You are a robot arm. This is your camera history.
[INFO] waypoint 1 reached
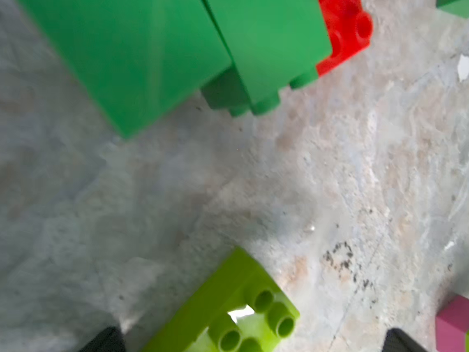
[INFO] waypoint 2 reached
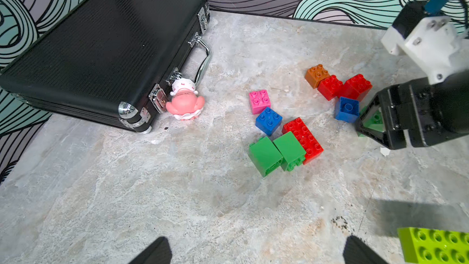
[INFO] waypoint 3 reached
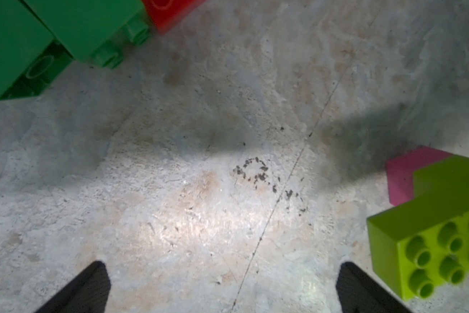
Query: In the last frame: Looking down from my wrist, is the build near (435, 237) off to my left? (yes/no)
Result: no
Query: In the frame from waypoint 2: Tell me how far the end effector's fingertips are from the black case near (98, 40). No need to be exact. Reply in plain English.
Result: The black case near (98, 40) is 38 cm away.
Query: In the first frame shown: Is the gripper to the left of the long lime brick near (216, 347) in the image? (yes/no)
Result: no
